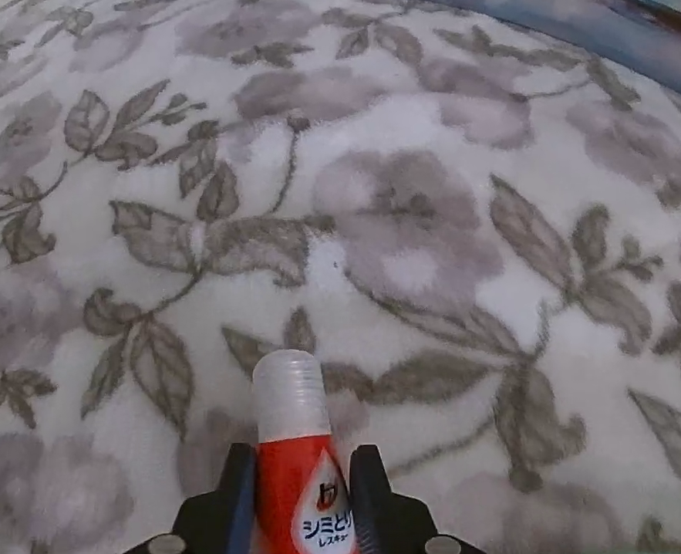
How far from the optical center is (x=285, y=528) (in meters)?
0.104

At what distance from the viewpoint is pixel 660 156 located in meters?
0.194

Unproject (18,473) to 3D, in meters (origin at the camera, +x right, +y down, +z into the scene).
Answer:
(-0.115, 0.068, 0.130)

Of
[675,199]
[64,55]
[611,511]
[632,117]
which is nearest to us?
[611,511]

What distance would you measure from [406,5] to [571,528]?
269 mm

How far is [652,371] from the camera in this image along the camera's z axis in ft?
0.477

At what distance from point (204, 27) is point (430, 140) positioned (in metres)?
0.151

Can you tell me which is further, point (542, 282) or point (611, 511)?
point (542, 282)

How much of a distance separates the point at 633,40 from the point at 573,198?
0.135 m

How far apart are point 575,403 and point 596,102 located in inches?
6.24

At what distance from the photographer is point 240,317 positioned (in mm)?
156

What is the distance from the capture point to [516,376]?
5.70 inches

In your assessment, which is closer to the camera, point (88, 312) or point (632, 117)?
point (88, 312)

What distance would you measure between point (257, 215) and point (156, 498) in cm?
10.6

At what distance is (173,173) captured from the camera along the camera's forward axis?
0.186m

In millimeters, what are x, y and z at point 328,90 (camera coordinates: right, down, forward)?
(-4, -86, 207)

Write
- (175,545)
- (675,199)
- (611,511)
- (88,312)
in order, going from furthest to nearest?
(675,199) → (88,312) → (611,511) → (175,545)

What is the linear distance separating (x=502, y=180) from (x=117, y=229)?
0.155 m

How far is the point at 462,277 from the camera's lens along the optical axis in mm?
161

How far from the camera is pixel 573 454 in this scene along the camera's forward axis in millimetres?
133

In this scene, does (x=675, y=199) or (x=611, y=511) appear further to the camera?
(x=675, y=199)

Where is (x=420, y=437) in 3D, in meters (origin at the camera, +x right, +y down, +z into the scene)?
(0.025, 0.048, 0.137)

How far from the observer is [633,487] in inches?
4.98
